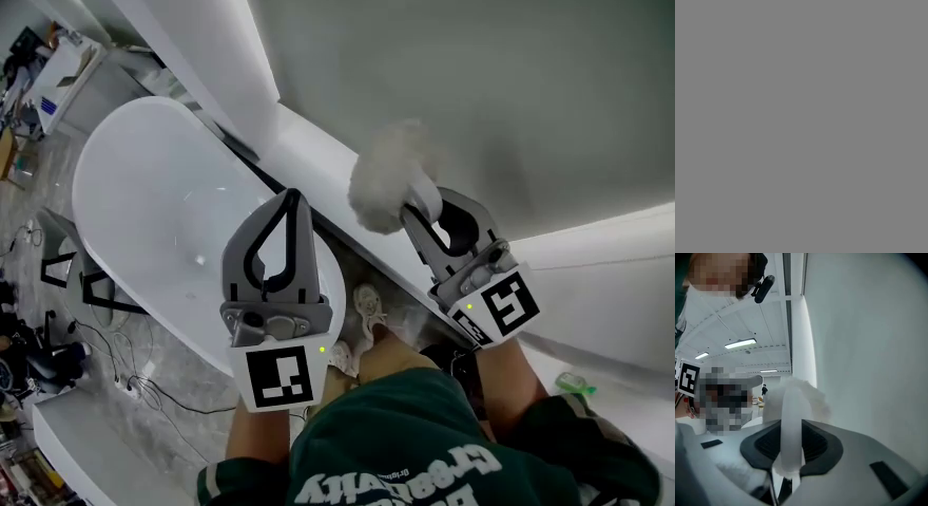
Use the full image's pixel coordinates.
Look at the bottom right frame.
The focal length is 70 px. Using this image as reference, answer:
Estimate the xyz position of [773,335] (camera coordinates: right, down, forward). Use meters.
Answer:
(-0.860, -1.423, 2.067)

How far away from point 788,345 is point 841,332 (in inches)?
100.19

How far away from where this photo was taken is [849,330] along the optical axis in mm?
180

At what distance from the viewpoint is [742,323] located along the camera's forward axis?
134.1cm

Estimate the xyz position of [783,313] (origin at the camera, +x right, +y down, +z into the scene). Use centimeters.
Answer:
(-35.2, -138.1, 123.9)

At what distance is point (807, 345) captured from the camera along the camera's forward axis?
625 mm

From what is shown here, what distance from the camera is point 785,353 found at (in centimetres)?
329.0

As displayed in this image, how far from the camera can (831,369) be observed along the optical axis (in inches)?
12.47

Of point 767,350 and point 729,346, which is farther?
point 767,350

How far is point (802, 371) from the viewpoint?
0.59 metres

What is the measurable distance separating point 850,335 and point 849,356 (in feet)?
0.21

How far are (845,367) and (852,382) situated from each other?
5.4 cm

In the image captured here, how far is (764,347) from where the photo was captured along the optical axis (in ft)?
8.70

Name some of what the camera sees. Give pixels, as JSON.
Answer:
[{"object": "white handle", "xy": [790, 421]}]

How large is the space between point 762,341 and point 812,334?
239.1 cm

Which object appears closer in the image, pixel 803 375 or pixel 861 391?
pixel 861 391

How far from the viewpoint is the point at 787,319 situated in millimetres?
1381

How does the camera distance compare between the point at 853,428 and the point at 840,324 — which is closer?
the point at 853,428
